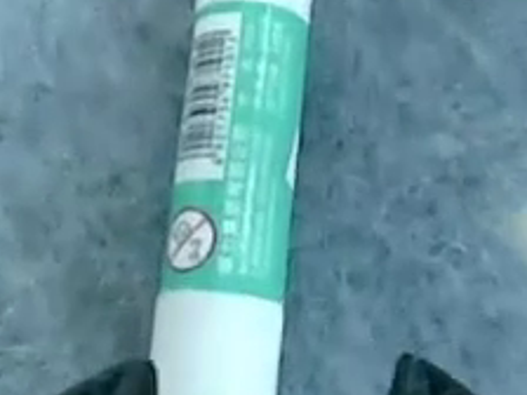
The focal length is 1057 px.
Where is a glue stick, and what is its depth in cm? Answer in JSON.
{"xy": [243, 179], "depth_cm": 16.2}
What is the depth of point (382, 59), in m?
0.18
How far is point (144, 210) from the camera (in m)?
0.18
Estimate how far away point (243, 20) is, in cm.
17.1
